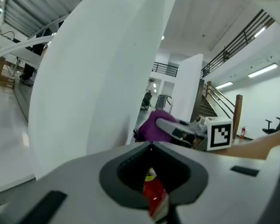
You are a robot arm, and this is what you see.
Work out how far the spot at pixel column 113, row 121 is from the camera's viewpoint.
The distance between the lens and the spot at pixel column 113, row 121 is 15.2 centimetres.
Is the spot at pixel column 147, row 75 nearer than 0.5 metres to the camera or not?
Yes
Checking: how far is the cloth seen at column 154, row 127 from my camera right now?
In this image, the depth of the cloth seen at column 154, row 127 is roughly 23.3 centimetres.
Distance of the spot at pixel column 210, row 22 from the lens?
The z-distance from the camera to the spot at pixel column 210, row 22 is 209.9 centimetres.
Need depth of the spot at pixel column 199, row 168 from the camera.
In camera coordinates, the spot at pixel column 199, row 168 has a depth of 5.3 centimetres.
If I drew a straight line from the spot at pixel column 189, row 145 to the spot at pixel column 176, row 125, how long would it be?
Measured in 3D, the distance from the spot at pixel column 189, row 145 to the spot at pixel column 176, row 125 is 6.1 centimetres.
